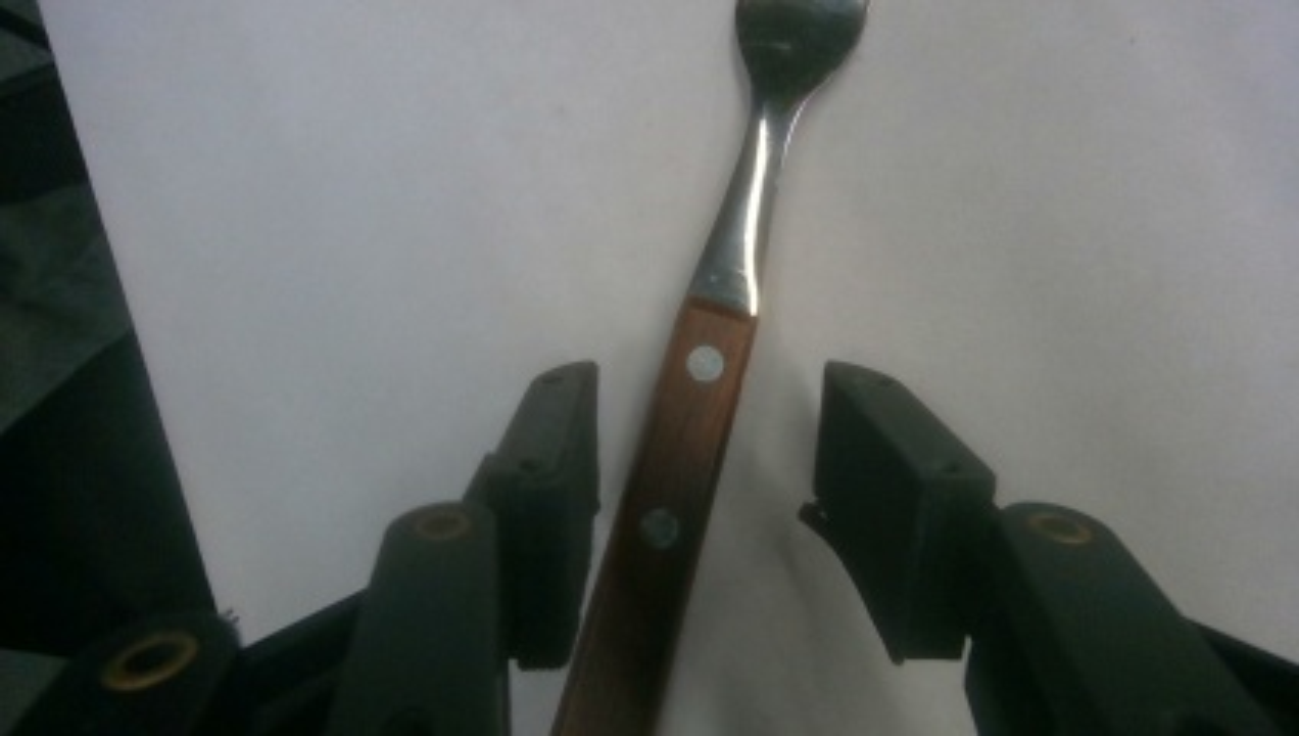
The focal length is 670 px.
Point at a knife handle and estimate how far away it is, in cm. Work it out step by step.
Location: (620, 667)
Opposite edges: (618, 514), (703, 539)
Apparent span = √((703 - 618)² + (539 - 514)²) = 89 px
True span ≈ 1.4 cm
Depth = focal length × true span / apparent span = 670 × 1.4 / 89 = 10.5 cm
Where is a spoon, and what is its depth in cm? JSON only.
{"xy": [795, 35], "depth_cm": 12.3}
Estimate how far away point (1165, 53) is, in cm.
12.1
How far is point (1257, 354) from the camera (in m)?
0.11
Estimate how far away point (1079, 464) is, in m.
0.11
